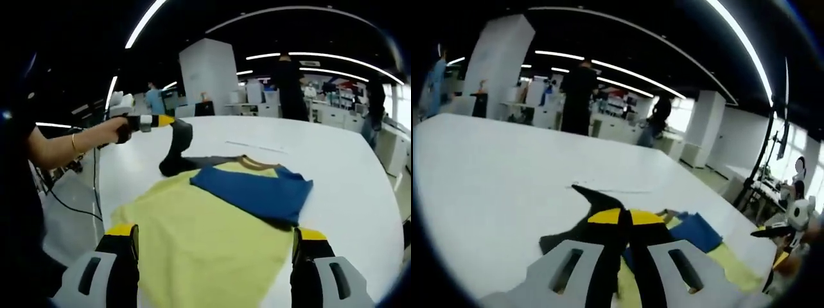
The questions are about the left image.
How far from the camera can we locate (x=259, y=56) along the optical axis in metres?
3.52

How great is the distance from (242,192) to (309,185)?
0.529ft

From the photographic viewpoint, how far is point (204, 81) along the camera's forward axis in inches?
111.14

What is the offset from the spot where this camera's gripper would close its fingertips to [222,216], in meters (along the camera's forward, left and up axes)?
(0.123, -0.010, -0.046)

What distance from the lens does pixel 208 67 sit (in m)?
2.57

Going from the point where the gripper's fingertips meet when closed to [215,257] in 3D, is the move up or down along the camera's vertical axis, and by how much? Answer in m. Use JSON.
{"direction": "down", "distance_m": 0.090}

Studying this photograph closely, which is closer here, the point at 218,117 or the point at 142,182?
the point at 142,182

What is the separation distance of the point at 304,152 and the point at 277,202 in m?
0.29

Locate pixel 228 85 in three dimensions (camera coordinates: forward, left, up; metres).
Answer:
(3.012, -0.410, 1.991)

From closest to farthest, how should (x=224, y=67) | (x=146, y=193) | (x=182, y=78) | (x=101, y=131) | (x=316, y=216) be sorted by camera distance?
(x=316, y=216)
(x=101, y=131)
(x=146, y=193)
(x=224, y=67)
(x=182, y=78)

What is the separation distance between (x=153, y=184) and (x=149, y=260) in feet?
0.85

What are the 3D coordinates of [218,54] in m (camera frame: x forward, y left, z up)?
(2.610, -0.166, 2.795)

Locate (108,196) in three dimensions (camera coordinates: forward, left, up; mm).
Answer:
(371, 370, -115)

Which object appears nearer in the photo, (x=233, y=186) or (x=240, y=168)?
(x=233, y=186)

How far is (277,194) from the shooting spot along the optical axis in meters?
0.26

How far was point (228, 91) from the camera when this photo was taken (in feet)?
10.01

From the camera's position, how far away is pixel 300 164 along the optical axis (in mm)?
350

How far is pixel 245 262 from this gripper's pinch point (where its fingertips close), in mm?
103

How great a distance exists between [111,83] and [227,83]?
3.75m

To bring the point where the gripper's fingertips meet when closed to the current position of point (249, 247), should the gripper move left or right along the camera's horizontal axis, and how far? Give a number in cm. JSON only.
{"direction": "right", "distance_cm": 4.9}

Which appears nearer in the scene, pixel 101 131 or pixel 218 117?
pixel 101 131

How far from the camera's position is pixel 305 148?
42.3cm

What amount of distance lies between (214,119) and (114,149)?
3.132 ft

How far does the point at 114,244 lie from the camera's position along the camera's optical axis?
0.199 ft

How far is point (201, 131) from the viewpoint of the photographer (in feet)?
2.83

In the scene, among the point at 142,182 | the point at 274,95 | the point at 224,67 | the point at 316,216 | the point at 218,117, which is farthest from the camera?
the point at 224,67

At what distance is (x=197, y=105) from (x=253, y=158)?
2.58 m
